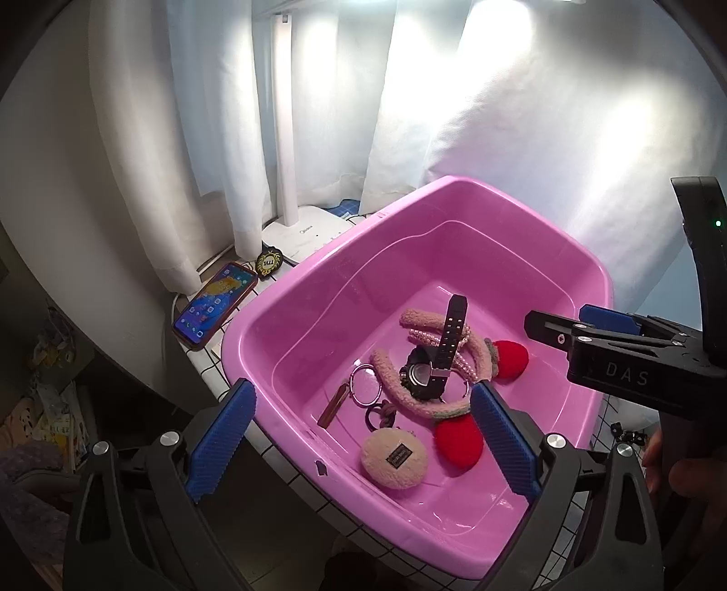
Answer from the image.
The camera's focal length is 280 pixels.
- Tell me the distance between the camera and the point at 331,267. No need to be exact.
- 9 inches.
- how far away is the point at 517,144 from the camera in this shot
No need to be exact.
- 11 inches.
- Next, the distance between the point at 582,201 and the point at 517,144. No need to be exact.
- 4 inches.
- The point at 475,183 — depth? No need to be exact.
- 12 inches.
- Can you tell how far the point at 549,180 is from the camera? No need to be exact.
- 11 inches.
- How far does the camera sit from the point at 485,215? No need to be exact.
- 13 inches.
